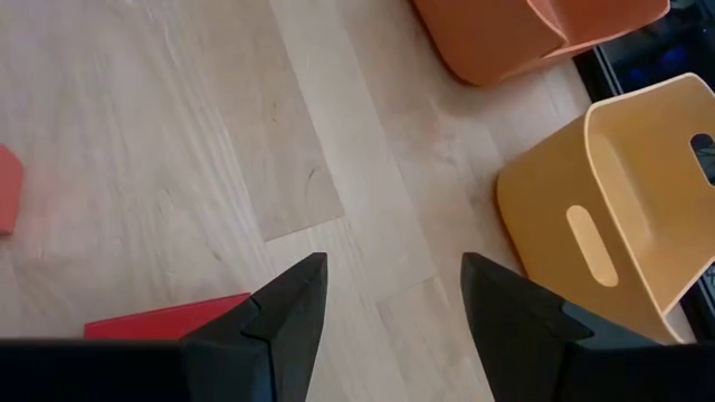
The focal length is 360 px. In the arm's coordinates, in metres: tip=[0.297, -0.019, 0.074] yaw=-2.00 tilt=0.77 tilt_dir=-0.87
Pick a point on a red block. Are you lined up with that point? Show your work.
Red block: at (11, 166)
Going straight down, the gripper lands at: (315, 288)
Gap right in the picture ≈ -0.125 m
Gap up in the picture ≈ 0.037 m
Picture right, in the arm's axes = (cos(yaw), sin(yaw)) = (cos(-2.00), sin(-2.00)) = (-0.416, -0.909)
Picture up, in the arm's axes = (-sin(yaw), cos(yaw)) = (0.909, -0.416)
Move = gap right · picture right + gap up · picture up = -0.125 · (-0.416, -0.909) + 0.037 · (0.909, -0.416) = (0.086, 0.098) m
New position = tip + move = (0.297, -0.019) + (0.086, 0.098) = (0.383, 0.079) m
Distance to move = √(0.086² + 0.098²) = 0.130 m
Lined up (within 0.02 m)? 0.130 ≥ 0.02, so no
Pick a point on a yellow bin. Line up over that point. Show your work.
Yellow bin: at (592, 210)
Going straight down, the gripper lands at: (315, 288)
Gap right in the picture ≈ 0.130 m
Gap up in the picture ≈ 0.040 m
Picture right, in the arm's axes = (cos(yaw), sin(yaw)) = (cos(-2.00), sin(-2.00)) = (-0.416, -0.909)
Picture up, in the arm's axes = (-sin(yaw), cos(yaw)) = (0.909, -0.416)
Move = gap right · picture right + gap up · picture up = 0.130 · (-0.416, -0.909) + 0.040 · (0.909, -0.416) = (-0.018, -0.135) m
New position = tip + move = (0.297, -0.019) + (-0.018, -0.135) = (0.279, -0.154) m
Distance to move = √((-0.018)² + (-0.135)²) = 0.136 m
Lined up already (within 0.02 m)? 0.136 ≥ 0.02, so no
